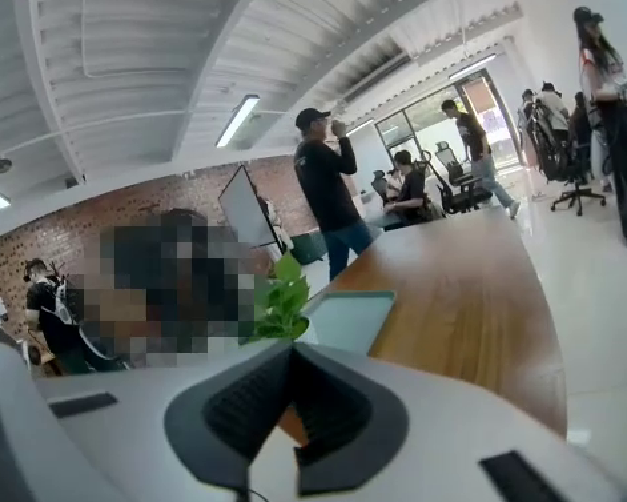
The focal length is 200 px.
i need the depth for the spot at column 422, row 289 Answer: 0.48 m
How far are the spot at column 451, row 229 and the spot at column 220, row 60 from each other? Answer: 2.70 m
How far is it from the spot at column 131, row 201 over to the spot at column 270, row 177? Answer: 2.79 m
